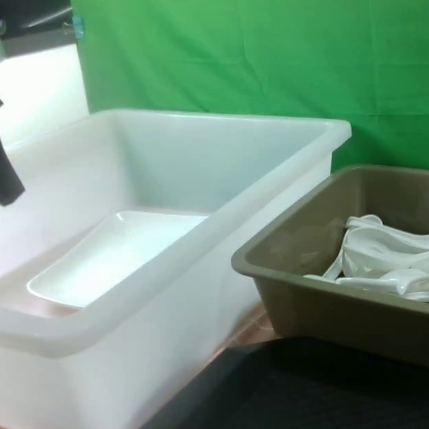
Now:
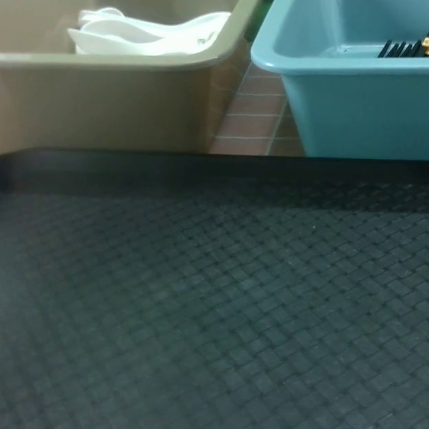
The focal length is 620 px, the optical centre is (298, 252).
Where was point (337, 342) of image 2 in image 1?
out of view
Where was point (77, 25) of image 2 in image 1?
[344, 227]
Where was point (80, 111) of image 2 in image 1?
[347, 322]
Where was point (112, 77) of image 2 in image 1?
[379, 307]
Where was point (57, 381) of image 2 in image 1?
out of view
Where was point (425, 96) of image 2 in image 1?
out of view
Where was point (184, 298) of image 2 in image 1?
out of view
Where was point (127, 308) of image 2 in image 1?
out of view
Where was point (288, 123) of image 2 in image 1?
out of view
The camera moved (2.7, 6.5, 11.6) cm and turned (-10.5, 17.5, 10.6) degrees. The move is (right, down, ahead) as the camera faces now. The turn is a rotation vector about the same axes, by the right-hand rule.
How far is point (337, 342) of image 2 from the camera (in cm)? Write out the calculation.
Same point in image 1: out of view, so can't triangulate
Depth by eye ≈ 31.2 cm
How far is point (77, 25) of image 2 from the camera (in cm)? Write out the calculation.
Same point in image 1: (344, 227)
Lens distortion: small
Without the rotation = (344, 227) rotated by (10.5, -17.5, -10.6) degrees = (134, 118)
Parallax in y = 118 - 25 = 93 px
Pixels from centre = 118 - 252 = -134 px
Depth = (focal length · move down - pixels from centre · move ahead) / parallax = (620 · 6.5 - (-134) · 11.6) / 93 = (4030 - (-1554.4)) / 93 = 5584.4 / 93 = 60.0 cm
